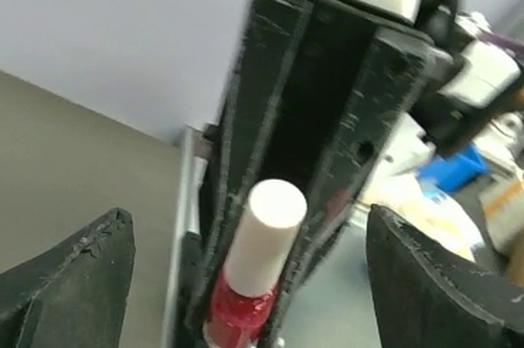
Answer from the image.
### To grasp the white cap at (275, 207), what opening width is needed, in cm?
approx. 1.4 cm

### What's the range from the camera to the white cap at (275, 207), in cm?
approx. 14.3 cm

